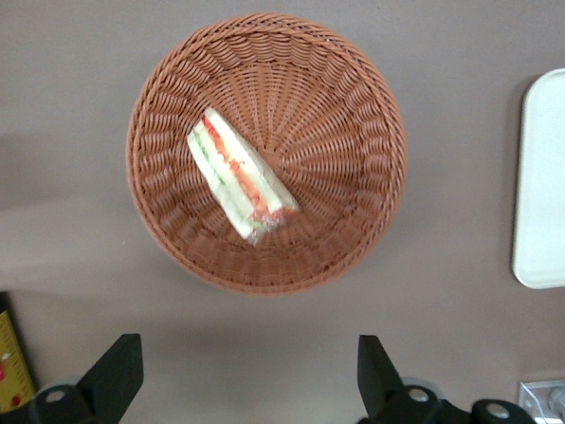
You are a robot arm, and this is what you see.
Q1. Could you tell me how far apart pixel column 413, row 271 and pixel column 288, row 40 really are, in inches? Leave out the unit.
A1. 12.5

Q2. quick check: pixel column 318, row 176 or pixel column 132, row 406 closer to cam?
A2. pixel column 318, row 176

Q3. quick check: pixel column 413, row 271 or pixel column 288, row 40 closer to cam?
A3. pixel column 288, row 40

Q4. I'd like the distance from the camera to pixel column 113, row 231. (Unit: inches) Leave out the unit.
A4. 18.1

